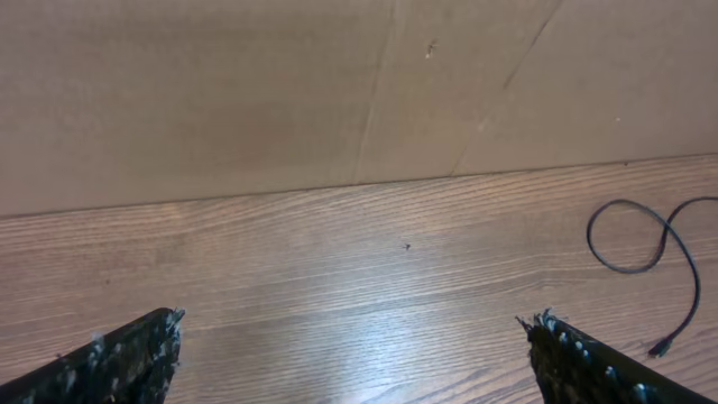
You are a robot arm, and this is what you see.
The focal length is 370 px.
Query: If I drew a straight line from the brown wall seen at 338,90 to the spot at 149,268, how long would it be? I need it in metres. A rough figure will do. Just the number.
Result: 0.31
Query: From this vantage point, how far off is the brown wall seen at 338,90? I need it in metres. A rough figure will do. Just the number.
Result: 0.35
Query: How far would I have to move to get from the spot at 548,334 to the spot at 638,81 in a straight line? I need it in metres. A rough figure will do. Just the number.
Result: 0.45
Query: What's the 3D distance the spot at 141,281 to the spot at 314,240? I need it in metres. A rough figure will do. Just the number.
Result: 0.21
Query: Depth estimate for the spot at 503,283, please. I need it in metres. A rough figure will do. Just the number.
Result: 0.48
